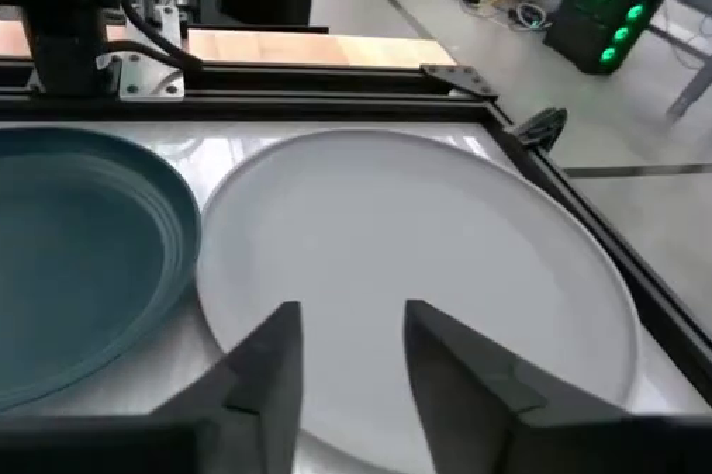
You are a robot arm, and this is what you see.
Query: Which half, top or bottom, does the teal plate at [28, 224] occupy after the frame is given a three-quarter turn anticlockwise?
Result: Top
Query: To centre the teal plate at [28, 224] in the frame, would a right or left pan of the camera help?
Result: Left
